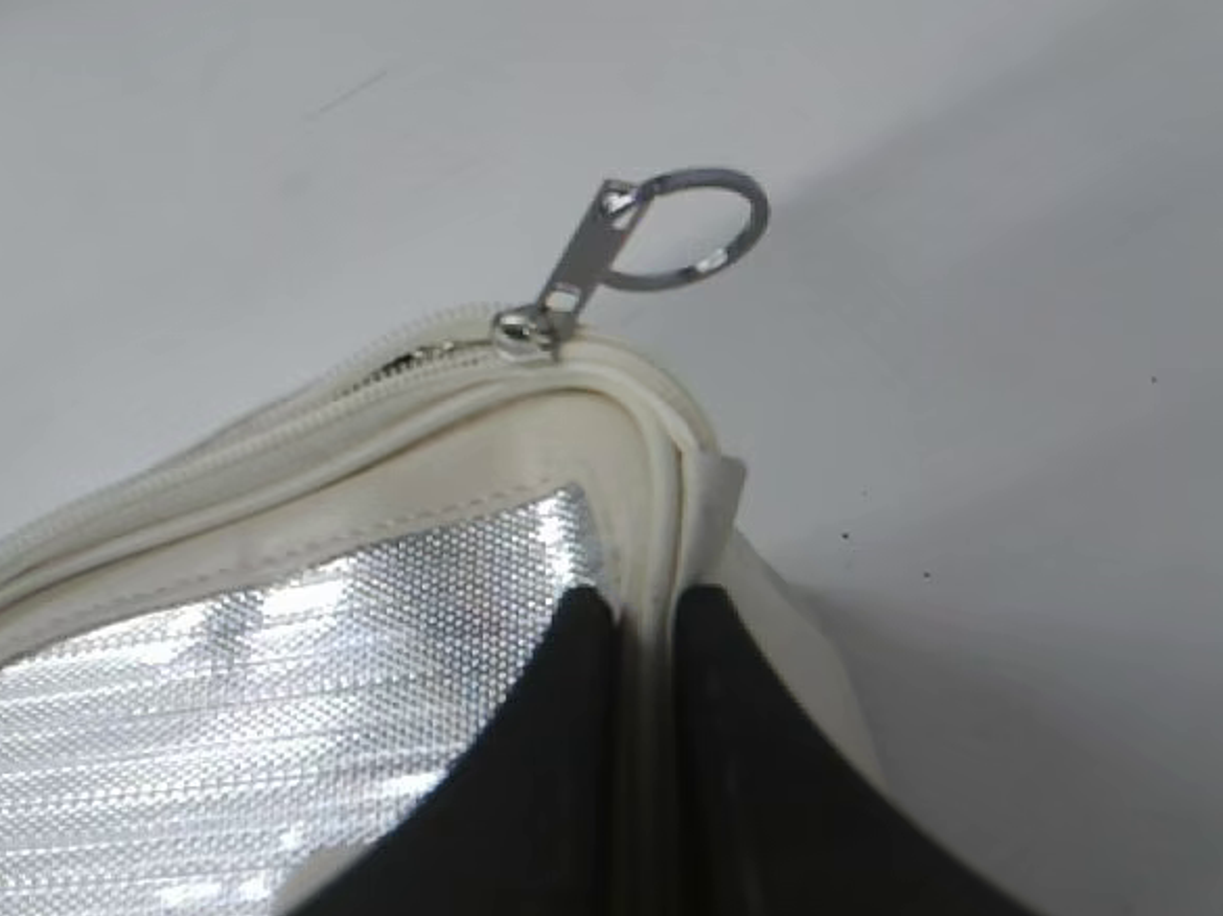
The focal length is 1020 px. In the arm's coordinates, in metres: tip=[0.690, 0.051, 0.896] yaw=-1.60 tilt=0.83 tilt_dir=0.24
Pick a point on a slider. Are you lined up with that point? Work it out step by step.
Slider: pixel (582, 260)
Spot straight below the gripper: (780, 757)
Error right in the picture: about -0.050 m
Error up in the picture: about 0.137 m
Picture right, in the arm's axes = (cos(yaw), sin(yaw)) = (cos(-1.60), sin(-1.60)) = (-0.029, -1.000)
Picture up, in the arm's axes = (-sin(yaw), cos(yaw)) = (1.000, -0.029)
Move = error right * picture right + error up * picture up = -0.050 * (-0.029, -1.000) + 0.137 * (1.000, -0.029) = (0.138, 0.046) m
New position = tip + move = (0.690, 0.051) + (0.138, 0.046) = (0.828, 0.097) m
Length of the move = sqrt(0.138^2 + 0.046^2) = 0.145 m
Lined up (within 0.02 m)? 0.145 >= 0.02, so no
